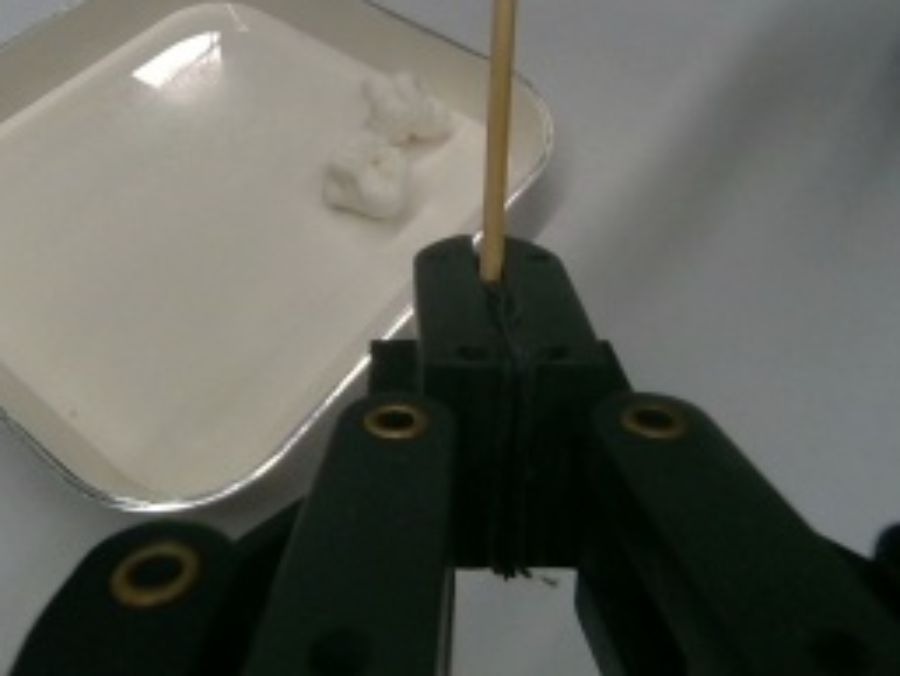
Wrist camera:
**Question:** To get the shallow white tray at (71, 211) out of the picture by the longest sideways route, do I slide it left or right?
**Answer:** Right

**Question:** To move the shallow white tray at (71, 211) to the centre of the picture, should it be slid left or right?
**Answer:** Right

